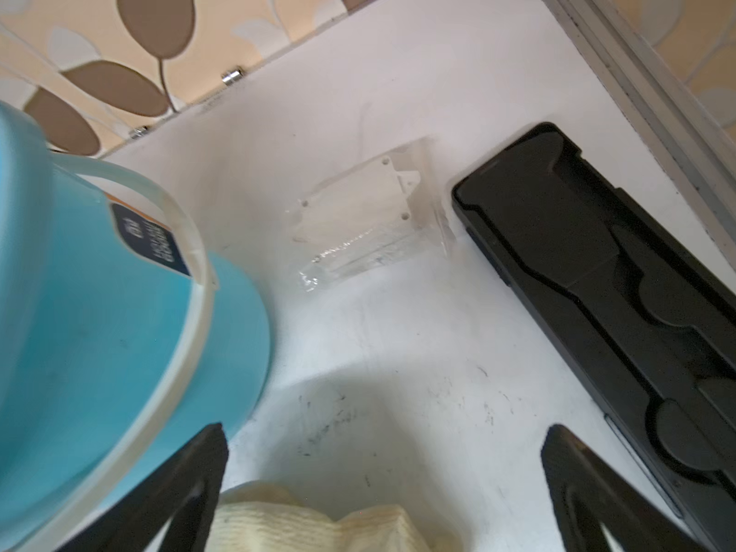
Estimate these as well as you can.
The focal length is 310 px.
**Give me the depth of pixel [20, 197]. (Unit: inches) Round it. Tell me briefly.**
About 5 inches from the camera.

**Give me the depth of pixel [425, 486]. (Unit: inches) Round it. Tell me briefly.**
About 8 inches from the camera.

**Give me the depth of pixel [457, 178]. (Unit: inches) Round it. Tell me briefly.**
About 10 inches from the camera.

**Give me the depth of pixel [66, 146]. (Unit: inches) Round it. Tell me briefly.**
About 17 inches from the camera.

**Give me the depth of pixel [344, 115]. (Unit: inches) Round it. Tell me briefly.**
About 13 inches from the camera.

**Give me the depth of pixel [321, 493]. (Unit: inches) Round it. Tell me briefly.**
About 9 inches from the camera.

